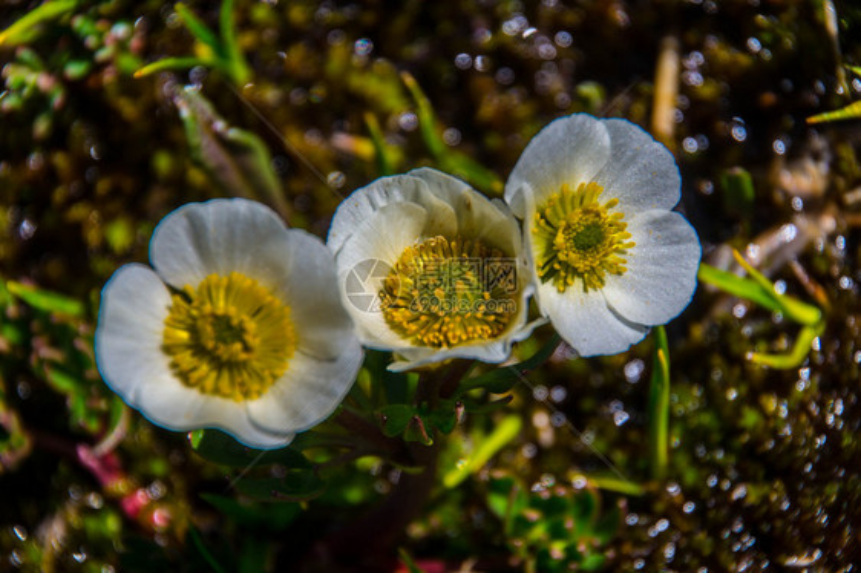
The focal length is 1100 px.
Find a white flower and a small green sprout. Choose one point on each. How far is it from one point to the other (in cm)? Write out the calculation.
White flower: pixel (230, 325), depth ≈ 8.9 cm
Small green sprout: pixel (774, 305), depth ≈ 11.3 cm
Gap in the image plane ≈ 5.2 cm
Depth gap = 11.3 − 8.9 = 2.4 cm
Total distance = √(gap in the image plane² + depth gap²) = √(5.2² + 2.4²) = 5.7 cm
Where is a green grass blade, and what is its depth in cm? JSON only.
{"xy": [659, 406], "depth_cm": 11.2}
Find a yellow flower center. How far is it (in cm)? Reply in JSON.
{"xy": [449, 293], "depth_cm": 9.2}
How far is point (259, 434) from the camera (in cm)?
8.4
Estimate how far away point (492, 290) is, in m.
0.092
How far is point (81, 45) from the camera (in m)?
0.137
